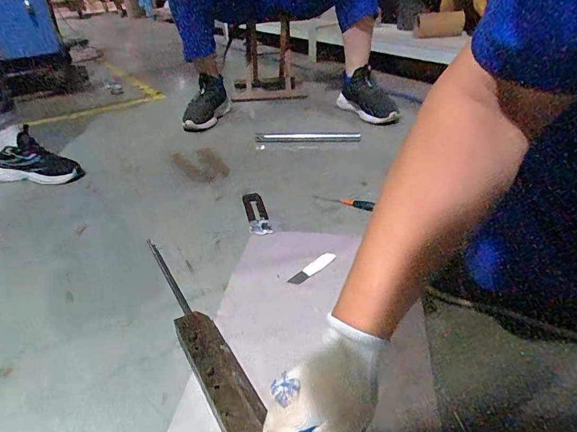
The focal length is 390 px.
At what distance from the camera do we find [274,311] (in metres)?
0.591

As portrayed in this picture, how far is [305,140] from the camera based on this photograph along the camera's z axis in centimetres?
111.2

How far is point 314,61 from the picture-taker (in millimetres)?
1821

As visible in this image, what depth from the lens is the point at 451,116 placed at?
32.8 centimetres

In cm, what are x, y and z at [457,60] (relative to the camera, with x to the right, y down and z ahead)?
(13.7, -12.7, 32.9)

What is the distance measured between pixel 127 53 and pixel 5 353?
2.086 metres

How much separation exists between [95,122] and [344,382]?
1545 millimetres

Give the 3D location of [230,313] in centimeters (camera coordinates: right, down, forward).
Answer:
(-8.8, 14.8, 58.2)

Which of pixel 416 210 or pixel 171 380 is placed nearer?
pixel 416 210

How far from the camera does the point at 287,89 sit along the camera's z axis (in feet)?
4.851

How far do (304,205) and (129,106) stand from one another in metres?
1.111

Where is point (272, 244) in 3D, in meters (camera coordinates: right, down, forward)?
(-0.031, 0.053, 0.720)

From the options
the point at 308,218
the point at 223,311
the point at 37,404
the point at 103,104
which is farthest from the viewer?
the point at 103,104

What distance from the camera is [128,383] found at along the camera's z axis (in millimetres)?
483

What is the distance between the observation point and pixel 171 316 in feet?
1.873

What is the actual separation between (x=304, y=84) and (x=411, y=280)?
128.5 cm

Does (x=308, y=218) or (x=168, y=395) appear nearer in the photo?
(x=168, y=395)

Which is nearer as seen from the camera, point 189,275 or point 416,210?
point 416,210

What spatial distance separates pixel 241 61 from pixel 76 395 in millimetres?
1401

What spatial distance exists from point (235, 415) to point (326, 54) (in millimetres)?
1654

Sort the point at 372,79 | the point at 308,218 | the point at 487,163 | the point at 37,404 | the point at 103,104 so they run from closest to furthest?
1. the point at 487,163
2. the point at 37,404
3. the point at 308,218
4. the point at 372,79
5. the point at 103,104

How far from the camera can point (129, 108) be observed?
157.4cm

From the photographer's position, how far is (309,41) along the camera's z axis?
181.6cm
